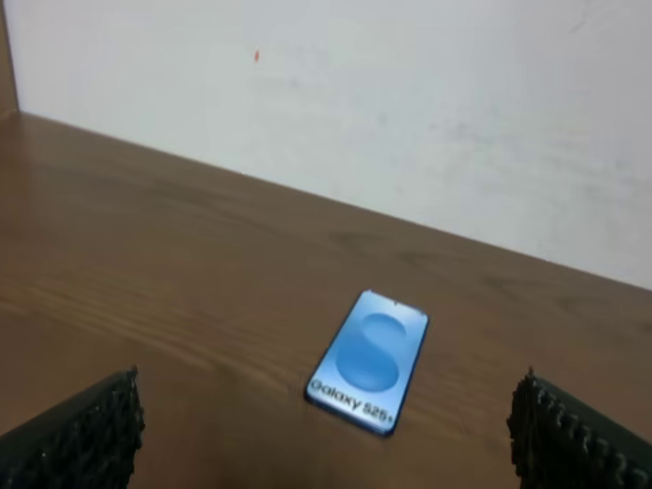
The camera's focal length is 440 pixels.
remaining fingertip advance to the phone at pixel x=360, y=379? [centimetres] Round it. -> around 21 centimetres
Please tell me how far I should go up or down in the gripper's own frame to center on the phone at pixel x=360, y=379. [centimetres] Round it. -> 19 centimetres down
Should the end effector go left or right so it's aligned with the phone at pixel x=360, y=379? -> right
